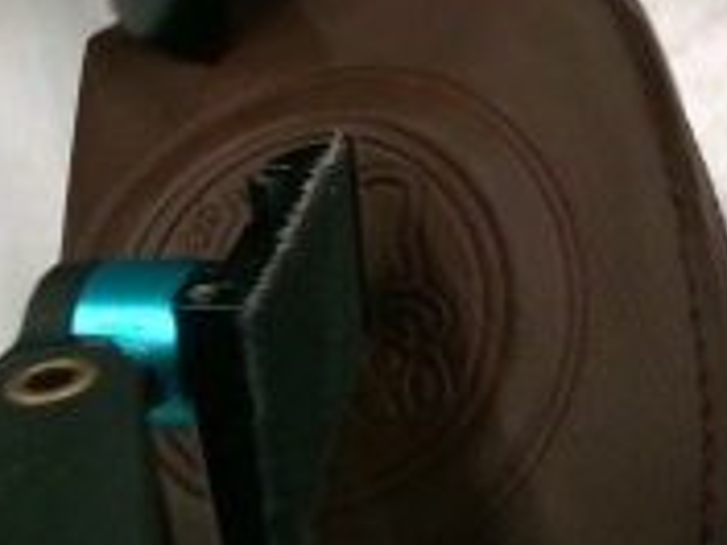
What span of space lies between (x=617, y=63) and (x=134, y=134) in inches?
2.56

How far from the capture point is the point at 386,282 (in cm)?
10.2

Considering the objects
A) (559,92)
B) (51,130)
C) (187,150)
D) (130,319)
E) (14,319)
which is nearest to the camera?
(130,319)

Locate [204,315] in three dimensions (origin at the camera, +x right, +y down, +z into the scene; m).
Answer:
(-0.012, 0.003, 0.071)

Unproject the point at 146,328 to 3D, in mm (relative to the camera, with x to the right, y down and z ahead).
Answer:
(-17, 4, 75)

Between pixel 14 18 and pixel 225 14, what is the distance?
115 millimetres

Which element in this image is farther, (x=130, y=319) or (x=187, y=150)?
(x=187, y=150)

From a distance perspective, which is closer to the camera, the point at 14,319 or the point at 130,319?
the point at 130,319

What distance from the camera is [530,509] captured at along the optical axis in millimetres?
89

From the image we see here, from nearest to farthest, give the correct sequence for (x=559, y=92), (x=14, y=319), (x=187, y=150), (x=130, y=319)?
(x=130, y=319)
(x=559, y=92)
(x=187, y=150)
(x=14, y=319)

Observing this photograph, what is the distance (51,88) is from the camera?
0.196 m

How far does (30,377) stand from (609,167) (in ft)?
0.190

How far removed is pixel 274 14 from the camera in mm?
117

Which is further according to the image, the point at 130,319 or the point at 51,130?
the point at 51,130

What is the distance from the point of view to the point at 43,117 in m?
0.193

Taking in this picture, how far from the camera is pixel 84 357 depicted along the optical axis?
71mm

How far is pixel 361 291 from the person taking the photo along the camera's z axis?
97 millimetres

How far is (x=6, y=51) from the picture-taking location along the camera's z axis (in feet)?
0.678

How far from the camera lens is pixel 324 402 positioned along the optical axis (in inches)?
3.32

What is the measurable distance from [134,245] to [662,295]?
0.216 ft

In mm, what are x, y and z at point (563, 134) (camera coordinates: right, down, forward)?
(22, -15, 96)

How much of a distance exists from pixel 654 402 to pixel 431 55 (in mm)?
48

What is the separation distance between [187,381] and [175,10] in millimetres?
63
